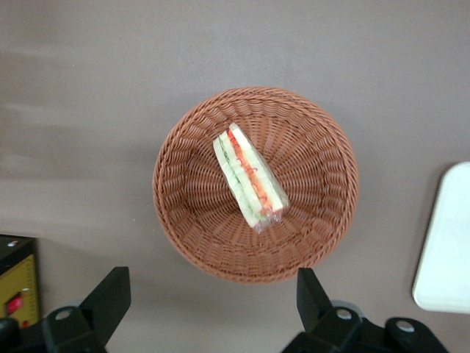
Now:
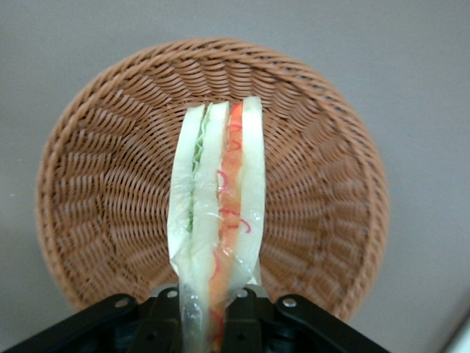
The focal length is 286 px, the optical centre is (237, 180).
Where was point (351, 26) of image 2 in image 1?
[294, 46]
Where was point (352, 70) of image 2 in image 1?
[304, 72]
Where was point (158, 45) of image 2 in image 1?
[194, 108]
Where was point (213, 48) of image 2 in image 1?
[223, 98]
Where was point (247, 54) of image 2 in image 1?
[242, 94]
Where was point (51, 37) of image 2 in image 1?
[126, 121]
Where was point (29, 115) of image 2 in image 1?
[128, 170]
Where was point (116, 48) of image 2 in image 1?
[163, 113]
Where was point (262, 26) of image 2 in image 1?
[242, 67]
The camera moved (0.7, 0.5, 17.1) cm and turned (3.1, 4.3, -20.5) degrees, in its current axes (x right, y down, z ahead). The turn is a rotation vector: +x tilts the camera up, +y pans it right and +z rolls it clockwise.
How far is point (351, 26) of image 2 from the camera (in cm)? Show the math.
Same point in image 1: (294, 46)
Lens distortion: small
Without the rotation = (294, 46) rotated by (-3.1, -4.3, 20.5) degrees = (310, 90)
Shift in y = 90 − 26 = 64 px
Pixels from centre = 90 − 180 = -90 px
Depth = (focal length × move down − pixels from centre × move ahead) / shift = (286 × 0.5 − (-90) × 17.1) / 64 = (143 − (-1539)) / 64 = 1682 / 64 = 26.3 cm
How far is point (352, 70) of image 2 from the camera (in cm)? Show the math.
Same point in image 1: (304, 72)
Lens distortion: small
Without the rotation = (304, 72) rotated by (-3.1, -4.3, 20.5) degrees = (311, 116)
Shift in y = 116 − 70 = 46 px
Pixels from centre = 116 − 180 = -64 px
Depth = (focal length × move down − pixels from centre × move ahead) / shift = (286 × 0.5 − (-64) × 17.1) / 46 = (143 − (-1094.4)) / 46 = 1237.4 / 46 = 26.9 cm
